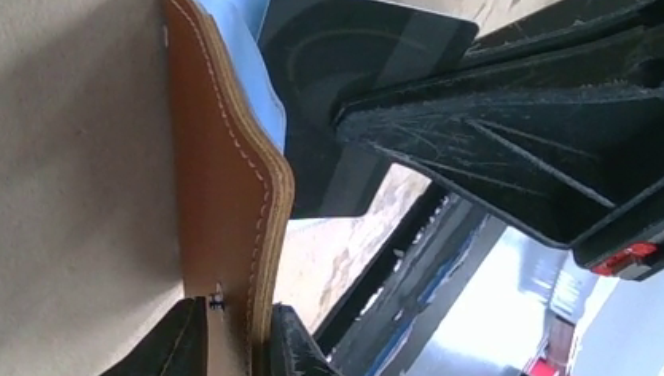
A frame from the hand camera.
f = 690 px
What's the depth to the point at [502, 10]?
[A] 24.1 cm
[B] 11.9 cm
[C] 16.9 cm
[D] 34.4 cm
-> D
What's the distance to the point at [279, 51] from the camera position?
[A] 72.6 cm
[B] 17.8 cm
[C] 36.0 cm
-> B
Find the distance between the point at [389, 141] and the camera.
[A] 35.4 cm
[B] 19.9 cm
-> B
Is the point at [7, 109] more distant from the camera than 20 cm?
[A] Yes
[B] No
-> B
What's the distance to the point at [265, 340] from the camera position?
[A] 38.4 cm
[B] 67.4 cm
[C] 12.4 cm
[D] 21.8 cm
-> C
